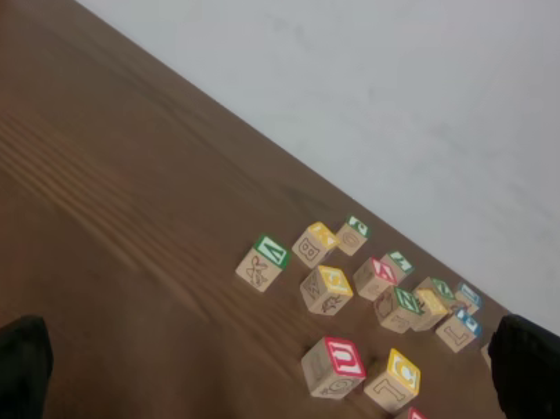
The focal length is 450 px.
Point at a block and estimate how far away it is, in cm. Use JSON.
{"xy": [333, 368], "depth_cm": 31.0}
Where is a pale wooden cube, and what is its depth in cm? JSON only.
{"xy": [394, 387], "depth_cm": 33.9}
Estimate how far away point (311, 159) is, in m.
0.626
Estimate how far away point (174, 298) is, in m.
0.323
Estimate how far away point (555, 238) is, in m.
0.573
